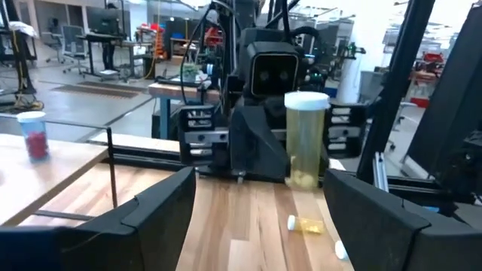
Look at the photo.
To drag the yellow bottle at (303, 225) across to the white cap at (303, 101), does it go up or down in the image? Answer: Up
Looking at the picture, is the yellow bottle to the right or to the left of the fingertips? Answer: Right
The white cap at (303, 101) is the goal; which way does the yellow bottle move relative to the camera: farther or closer? Answer: Closer
